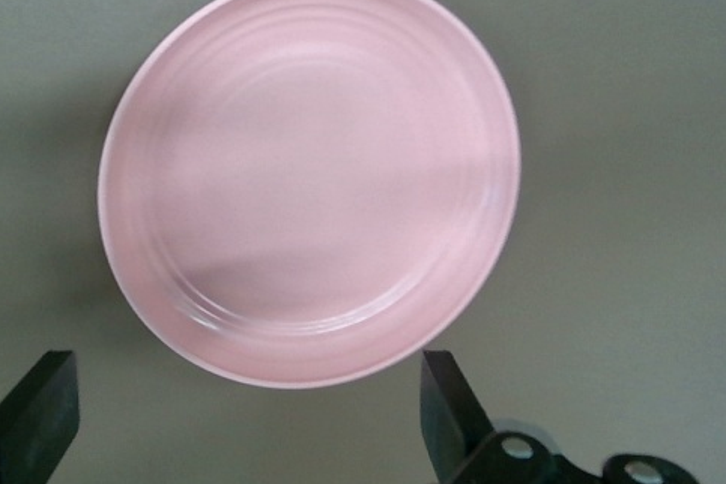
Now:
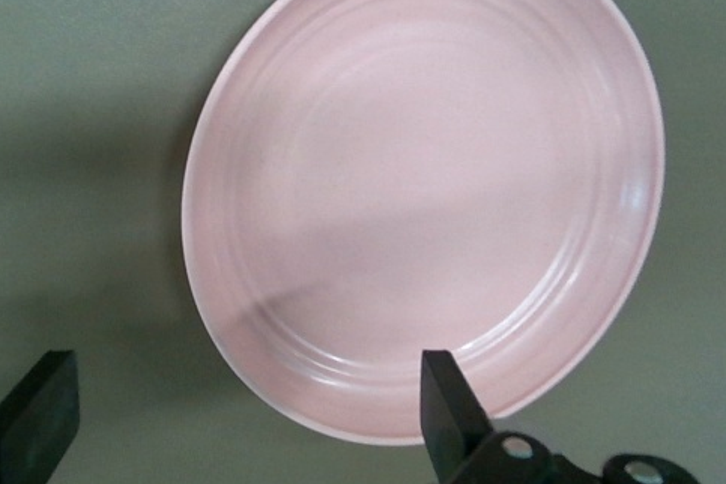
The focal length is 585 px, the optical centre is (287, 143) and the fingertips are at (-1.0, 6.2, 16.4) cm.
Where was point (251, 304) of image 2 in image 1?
[166, 271]
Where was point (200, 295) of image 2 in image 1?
[116, 262]
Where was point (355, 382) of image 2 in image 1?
[257, 337]
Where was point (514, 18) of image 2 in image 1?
[392, 40]
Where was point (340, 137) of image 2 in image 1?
[241, 138]
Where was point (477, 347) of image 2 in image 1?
[365, 313]
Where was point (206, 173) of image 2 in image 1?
[121, 166]
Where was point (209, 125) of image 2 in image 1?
[121, 128]
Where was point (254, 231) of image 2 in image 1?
[168, 212]
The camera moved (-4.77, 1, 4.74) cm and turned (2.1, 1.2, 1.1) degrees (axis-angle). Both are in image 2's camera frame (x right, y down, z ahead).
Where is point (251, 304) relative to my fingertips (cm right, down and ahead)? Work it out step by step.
Match in image 1: (166, 271)
Lens distortion: small
Without the rotation = (166, 271) rotated by (-2.1, -1.2, -1.1) degrees = (155, 297)
Shift in x = 155 − 251 = -96 px
Pixels from centre = 155 − 287 = -132 px
Depth = (focal length × move right − pixels from centre × move ahead) / shift = (585 × (-4.77) − (-132) × 4.74) / (-96) = (-2790.45 − (-625.68)) / (-96) = -2164.77 / (-96) = 22.5 cm
Right of the camera = (x − centre x) × depth / focal length = (251 − 287) × 22.5 / 585 = -1.4 cm
Down from the camera = (y − centre y) × depth / focal length = (304 − 143) × 22.5 / 585 = 6.2 cm
Offset = (right, down, depth) − fingertips = (-1.4, 6.2, 22.5) − (-1.0, 6.2, 16.4) = (-0.4, 0.0, 6.1) cm
Between the fingers? no
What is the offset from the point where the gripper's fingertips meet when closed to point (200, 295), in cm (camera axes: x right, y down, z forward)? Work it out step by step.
Match in image 1: (116, 262)
Lens distortion: small
Without the rotation = (116, 262) rotated by (-2.1, -1.2, -1.1) degrees = (104, 289)
Shift in x = 104 − 200 = -96 px
Pixels from centre = 104 − 287 = -183 px
Depth = (focal length × move right − pixels from centre × move ahead) / shift = (585 × (-4.77) − (-183) × 4.74) / (-96) = (-2790.45 − (-867.42)) / (-96) = -1923.03 / (-96) = 20.0 cm
Right of the camera = (x − centre x) × depth / focal length = (200 − 287) × 20.0 / 585 = -3.0 cm
Down from the camera = (y − centre y) × depth / focal length = (295 − 143) × 20.0 / 585 = 5.2 cm
Offset = (right, down, depth) − fingertips = (-3.0, 5.2, 20.0) − (-1.0, 6.2, 16.4) = (-2.0, -1.0, 3.6) cm
Between the fingers? no
